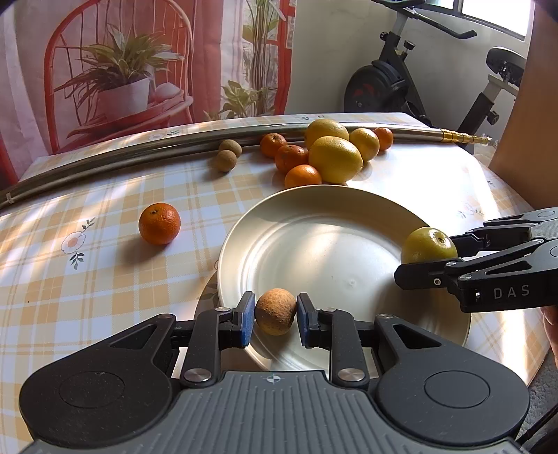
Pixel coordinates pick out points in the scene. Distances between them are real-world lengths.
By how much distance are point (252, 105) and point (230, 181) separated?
0.706 m

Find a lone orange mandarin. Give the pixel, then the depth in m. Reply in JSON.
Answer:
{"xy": [159, 223], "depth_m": 0.197}

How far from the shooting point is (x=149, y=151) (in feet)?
0.967

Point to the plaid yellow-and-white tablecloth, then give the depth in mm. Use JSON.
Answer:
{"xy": [105, 279], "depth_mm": 182}

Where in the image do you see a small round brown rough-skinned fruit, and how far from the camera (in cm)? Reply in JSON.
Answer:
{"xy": [275, 311], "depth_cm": 13.7}

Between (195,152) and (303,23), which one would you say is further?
(303,23)

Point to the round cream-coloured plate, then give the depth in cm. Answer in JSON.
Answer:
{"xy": [313, 217], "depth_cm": 23.9}

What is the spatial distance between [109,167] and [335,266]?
29.7cm

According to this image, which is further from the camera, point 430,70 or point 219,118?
point 430,70

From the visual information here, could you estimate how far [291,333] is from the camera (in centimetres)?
16.0

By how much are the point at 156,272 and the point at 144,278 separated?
0.45 inches

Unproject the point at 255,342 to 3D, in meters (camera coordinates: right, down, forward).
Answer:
(-0.011, 0.062, 0.145)

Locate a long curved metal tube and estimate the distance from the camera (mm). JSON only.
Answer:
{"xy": [139, 148], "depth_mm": 292}

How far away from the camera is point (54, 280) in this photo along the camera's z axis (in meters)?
0.172

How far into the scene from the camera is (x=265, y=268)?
0.646 feet

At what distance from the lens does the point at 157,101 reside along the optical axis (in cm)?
56.1

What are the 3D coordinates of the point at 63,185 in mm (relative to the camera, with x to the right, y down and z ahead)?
(-289, -71, 268)

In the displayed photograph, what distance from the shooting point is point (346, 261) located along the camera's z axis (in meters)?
0.208

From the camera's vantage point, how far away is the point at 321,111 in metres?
1.447

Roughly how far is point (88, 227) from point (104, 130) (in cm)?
41.3

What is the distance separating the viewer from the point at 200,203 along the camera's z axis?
256mm

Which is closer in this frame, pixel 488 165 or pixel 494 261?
pixel 494 261
